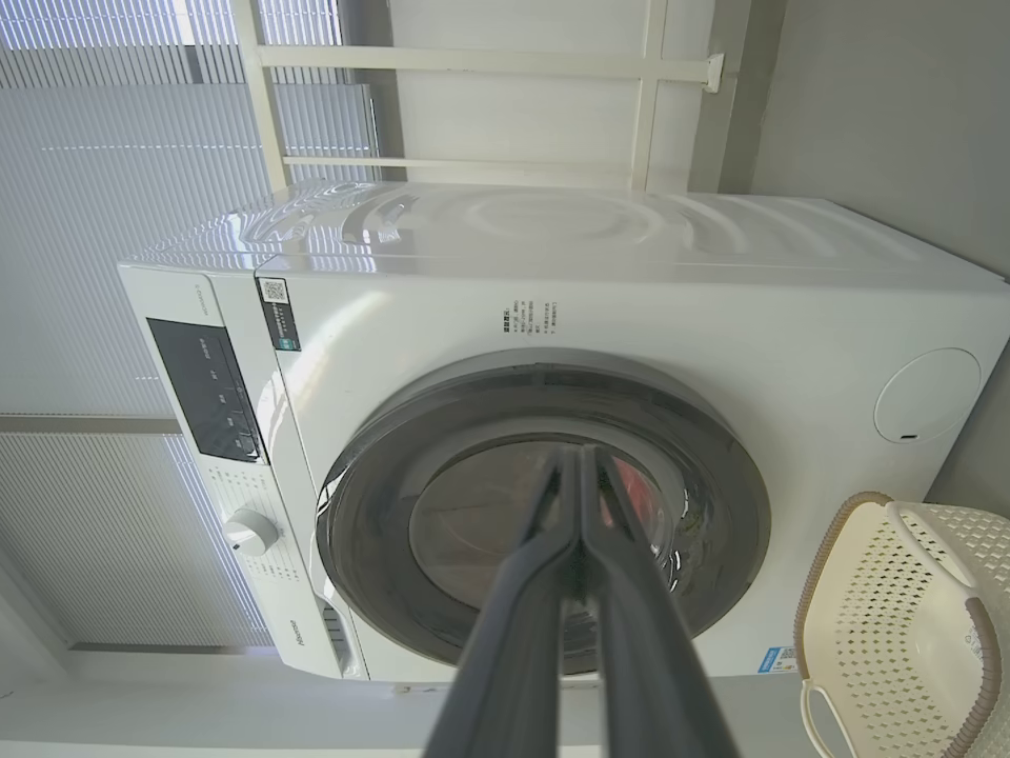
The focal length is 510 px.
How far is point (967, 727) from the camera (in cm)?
32.4
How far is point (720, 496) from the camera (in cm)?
46.8
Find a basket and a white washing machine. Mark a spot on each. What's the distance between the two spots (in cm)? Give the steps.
Basket: at (940, 614), depth ≈ 54.0 cm
White washing machine: at (407, 333), depth ≈ 41.2 cm
Gap in the image plane ≈ 61.1 cm
Depth gap = 54.0 - 41.2 = 12.8 cm
Straight-line distance = sqrt(gap in the image plane^2 + depth gap^2) = sqrt(61.1^2 + 12.8^2) = 62.4 cm
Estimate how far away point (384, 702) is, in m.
1.579
